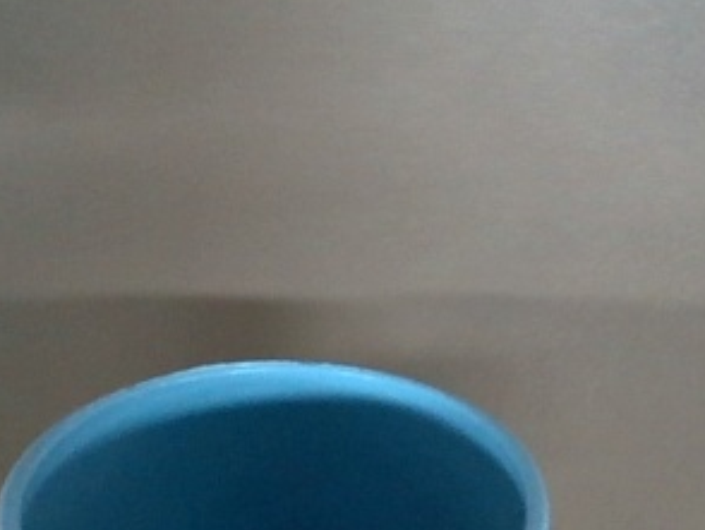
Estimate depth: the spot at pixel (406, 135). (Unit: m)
0.204

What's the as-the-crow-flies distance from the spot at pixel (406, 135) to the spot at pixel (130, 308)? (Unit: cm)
7.5

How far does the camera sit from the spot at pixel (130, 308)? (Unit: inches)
8.5

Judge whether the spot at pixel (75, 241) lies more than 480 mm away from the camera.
Nope.

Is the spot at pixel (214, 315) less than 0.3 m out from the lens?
Yep.

